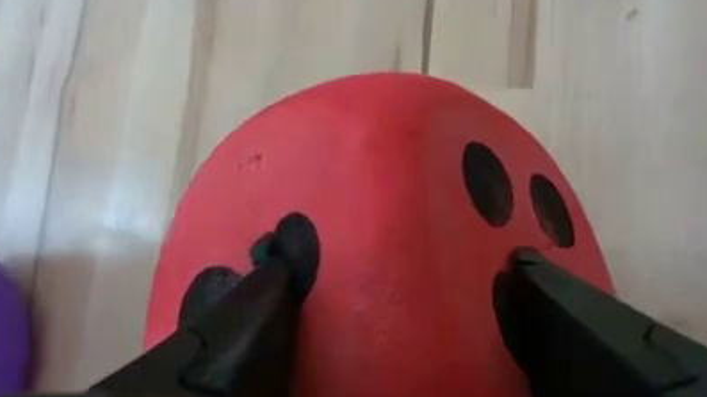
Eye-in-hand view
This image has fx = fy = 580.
> Report the depth difference of the spot at (237,89) with respect to the spot at (629,64).
about 7.9 cm
> Is the spot at (649,8) at a shallower depth than the spot at (357,175)?
nope
> Work out how far the spot at (82,216) is from the camera's viewpoint.
about 31.5 cm
> How far is the spot at (513,54) from me, looking through this camera?
about 22.4 cm
